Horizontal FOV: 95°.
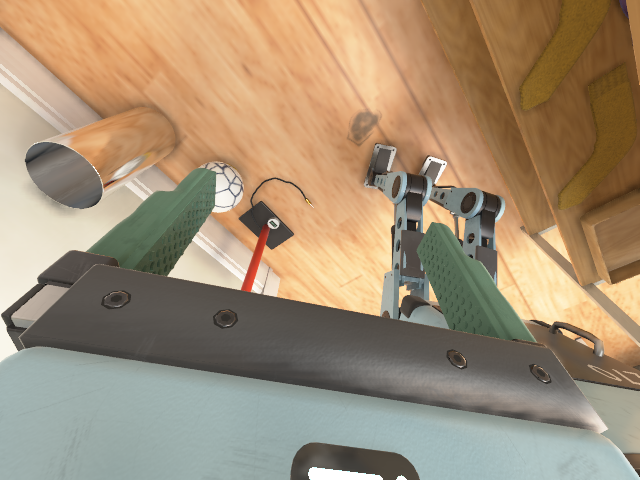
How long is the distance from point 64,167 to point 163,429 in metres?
1.204

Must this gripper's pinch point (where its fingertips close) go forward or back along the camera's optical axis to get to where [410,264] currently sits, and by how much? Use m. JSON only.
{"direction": "forward", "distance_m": 0.596}

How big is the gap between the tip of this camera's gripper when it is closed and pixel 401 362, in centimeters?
10.1

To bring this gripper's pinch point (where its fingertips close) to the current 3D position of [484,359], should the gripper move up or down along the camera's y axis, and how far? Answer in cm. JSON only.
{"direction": "down", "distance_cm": 4.1}

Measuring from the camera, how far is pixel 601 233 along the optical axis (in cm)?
94.0

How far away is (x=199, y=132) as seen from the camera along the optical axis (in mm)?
1205

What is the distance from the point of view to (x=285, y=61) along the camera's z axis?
105.6 centimetres

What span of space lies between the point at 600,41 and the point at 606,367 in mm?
714

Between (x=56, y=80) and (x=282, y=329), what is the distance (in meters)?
1.553

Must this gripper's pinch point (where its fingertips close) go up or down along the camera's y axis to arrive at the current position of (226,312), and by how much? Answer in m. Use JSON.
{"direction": "down", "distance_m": 0.028}

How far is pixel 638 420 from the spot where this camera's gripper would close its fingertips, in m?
0.385

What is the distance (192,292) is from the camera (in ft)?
0.202

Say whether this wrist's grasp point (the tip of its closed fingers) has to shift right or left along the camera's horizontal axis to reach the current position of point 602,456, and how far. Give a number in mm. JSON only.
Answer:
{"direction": "right", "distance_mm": 49}

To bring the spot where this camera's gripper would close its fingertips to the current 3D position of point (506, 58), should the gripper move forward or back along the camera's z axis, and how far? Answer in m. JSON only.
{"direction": "forward", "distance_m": 0.532}

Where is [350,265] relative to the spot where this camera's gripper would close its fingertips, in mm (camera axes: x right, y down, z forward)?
(164, 152, 1433)

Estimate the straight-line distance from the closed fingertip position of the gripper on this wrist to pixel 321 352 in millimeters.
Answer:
101

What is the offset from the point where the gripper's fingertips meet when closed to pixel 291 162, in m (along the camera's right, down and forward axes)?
(-0.126, -0.323, 1.116)

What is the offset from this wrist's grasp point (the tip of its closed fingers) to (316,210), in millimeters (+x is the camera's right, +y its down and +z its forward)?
(-19, -128, 1246)

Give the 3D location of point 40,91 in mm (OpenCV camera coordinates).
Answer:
(-973, -517, 1015)

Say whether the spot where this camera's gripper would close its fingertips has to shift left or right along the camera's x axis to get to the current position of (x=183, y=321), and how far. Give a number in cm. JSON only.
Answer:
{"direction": "left", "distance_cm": 2.8}
